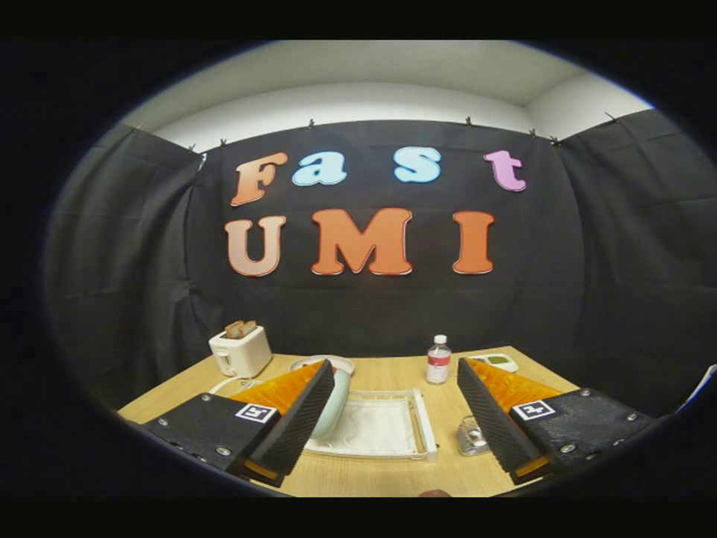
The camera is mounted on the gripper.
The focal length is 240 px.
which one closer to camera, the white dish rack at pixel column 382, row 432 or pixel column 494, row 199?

The white dish rack at pixel column 382, row 432

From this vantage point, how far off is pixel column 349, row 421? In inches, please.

16.9 inches

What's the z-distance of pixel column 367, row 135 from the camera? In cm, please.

85.1 centimeters

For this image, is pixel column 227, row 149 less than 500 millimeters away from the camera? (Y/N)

N

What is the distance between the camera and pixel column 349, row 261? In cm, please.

86.3 centimeters

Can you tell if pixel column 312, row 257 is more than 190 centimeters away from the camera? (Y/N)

N

